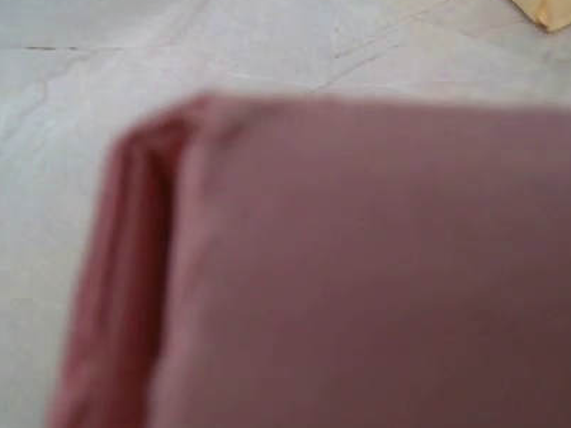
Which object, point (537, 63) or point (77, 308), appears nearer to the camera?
point (77, 308)

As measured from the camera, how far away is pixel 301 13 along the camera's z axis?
0.581 ft

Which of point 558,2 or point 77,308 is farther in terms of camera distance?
point 558,2

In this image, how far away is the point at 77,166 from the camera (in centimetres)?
15.0

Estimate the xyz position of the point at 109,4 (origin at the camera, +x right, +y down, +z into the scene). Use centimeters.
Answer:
(-5.9, -7.0, 18.5)

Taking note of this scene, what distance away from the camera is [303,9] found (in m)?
0.18

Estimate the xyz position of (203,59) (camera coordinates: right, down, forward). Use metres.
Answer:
(-0.025, -0.047, 0.169)

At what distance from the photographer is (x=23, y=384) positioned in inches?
4.70

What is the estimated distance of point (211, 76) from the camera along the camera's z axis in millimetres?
165

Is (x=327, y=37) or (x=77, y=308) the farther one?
(x=327, y=37)

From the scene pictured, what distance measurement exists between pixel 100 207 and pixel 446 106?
3.72 inches

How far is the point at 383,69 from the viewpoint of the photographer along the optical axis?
0.533 ft

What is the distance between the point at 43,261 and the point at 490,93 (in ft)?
0.41

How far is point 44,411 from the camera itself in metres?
0.12

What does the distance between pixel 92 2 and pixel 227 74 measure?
0.06 m

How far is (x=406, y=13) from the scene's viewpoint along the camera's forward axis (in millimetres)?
174
